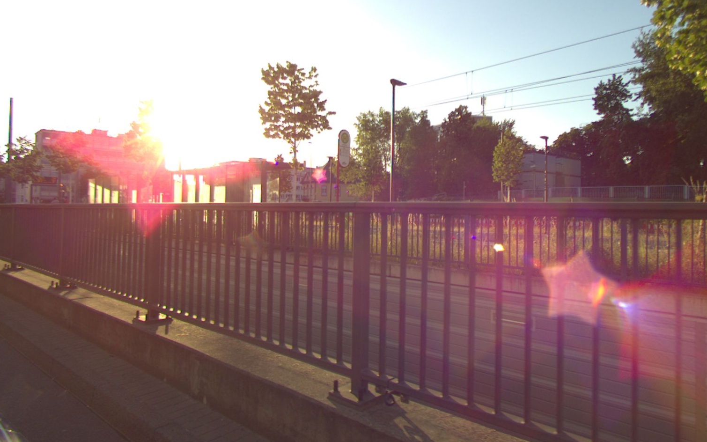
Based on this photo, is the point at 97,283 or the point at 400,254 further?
the point at 97,283

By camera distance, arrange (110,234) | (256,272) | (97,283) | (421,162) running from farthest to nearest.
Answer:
(421,162)
(97,283)
(256,272)
(110,234)

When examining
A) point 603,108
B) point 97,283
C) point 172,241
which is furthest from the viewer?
point 603,108

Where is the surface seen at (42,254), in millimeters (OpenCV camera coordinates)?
(-4098, 418, 6371)

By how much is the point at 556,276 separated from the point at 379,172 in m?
23.8

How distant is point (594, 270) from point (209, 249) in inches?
402

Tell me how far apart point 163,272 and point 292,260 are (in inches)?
251

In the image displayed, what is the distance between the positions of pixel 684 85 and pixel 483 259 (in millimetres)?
41633

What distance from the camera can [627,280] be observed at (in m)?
6.19

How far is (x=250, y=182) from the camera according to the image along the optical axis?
57.4 feet

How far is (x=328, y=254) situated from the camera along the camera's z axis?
35.2 feet

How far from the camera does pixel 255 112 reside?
42.7ft

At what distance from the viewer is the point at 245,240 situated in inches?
524

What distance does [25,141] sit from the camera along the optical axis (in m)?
34.1

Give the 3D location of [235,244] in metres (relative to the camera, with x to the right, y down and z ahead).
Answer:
(-3.19, 0.60, 12.86)

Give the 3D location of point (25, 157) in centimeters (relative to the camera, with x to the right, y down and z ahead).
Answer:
(-2350, -445, 3435)

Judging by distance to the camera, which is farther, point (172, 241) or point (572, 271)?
point (172, 241)

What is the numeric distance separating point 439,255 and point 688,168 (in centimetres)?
4004

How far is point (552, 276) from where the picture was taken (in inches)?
287

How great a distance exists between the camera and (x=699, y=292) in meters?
6.12

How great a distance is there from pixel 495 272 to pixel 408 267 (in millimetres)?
1582

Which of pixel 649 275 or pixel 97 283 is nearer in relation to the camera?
pixel 649 275

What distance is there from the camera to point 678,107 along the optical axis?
35.6 meters
